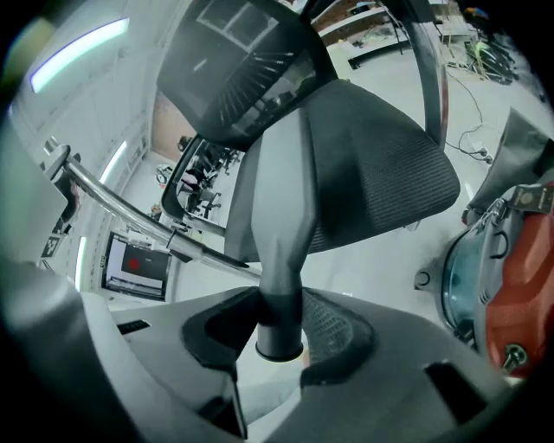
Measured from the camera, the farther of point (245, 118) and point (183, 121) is point (183, 121).
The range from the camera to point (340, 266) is two feet.
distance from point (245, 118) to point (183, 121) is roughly thirteen feet
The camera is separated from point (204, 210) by eight feet.
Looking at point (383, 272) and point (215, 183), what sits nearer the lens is point (383, 272).
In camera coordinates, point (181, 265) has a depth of twelve feet.
